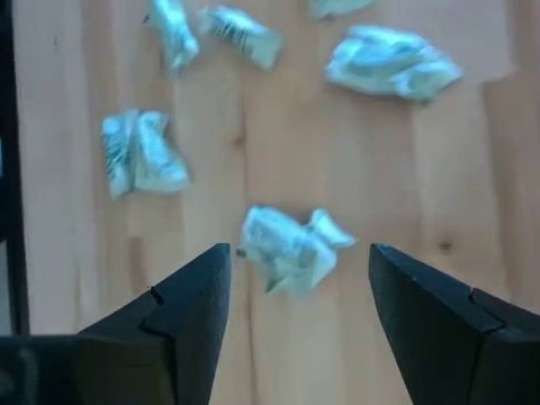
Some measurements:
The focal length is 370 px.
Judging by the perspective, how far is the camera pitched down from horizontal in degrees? 69
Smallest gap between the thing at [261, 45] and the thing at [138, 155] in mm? 51
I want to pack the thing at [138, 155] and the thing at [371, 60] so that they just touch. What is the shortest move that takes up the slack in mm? 94
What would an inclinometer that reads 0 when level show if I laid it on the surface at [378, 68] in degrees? 2
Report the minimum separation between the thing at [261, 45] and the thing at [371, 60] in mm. 27
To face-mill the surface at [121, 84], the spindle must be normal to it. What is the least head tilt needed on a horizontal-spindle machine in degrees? 90
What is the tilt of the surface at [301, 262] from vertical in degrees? 82
